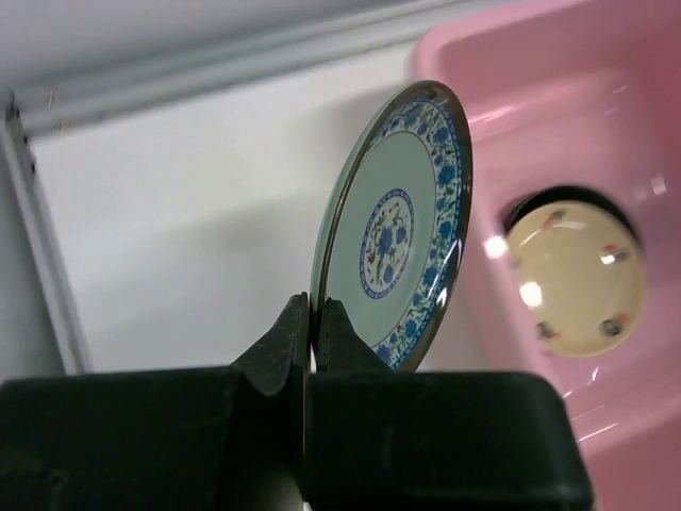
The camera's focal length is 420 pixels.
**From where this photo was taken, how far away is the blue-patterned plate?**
191 mm

